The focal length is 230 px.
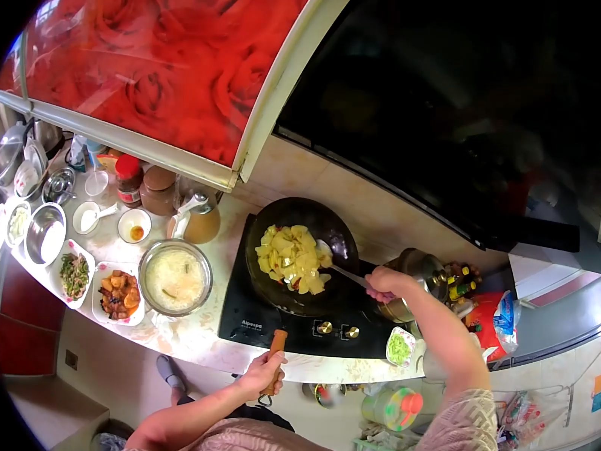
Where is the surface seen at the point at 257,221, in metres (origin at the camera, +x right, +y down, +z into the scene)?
(-0.110, -0.011, 0.589)

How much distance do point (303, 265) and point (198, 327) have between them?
352mm

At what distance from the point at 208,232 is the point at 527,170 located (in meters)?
1.208

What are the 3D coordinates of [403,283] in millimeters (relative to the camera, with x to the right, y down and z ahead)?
(199, 114, 412)

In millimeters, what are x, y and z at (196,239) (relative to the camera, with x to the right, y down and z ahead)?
(-310, 40, 643)

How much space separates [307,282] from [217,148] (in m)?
0.525

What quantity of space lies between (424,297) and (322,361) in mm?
433

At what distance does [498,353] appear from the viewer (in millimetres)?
535

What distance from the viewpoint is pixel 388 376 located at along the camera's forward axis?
671 mm

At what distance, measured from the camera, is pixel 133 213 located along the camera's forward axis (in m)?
0.569

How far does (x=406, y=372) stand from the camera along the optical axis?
0.698 meters

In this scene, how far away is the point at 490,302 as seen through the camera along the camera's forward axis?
65.7 centimetres

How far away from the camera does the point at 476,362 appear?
0.731 feet

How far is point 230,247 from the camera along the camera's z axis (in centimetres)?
69.3

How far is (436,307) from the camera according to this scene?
0.320 metres

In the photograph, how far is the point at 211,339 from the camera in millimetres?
549

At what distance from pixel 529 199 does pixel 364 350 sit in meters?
0.944

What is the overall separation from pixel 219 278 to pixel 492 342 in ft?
3.252
